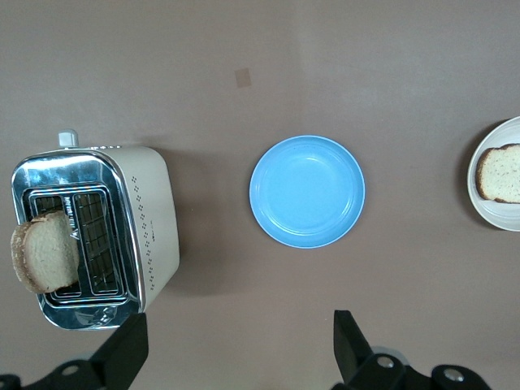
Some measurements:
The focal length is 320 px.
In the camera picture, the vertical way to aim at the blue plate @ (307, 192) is up.
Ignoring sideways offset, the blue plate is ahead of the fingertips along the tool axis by 398 mm.
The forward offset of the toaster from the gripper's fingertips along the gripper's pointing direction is 302 mm.
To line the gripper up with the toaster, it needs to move 150 mm to the left.
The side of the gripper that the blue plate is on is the right.
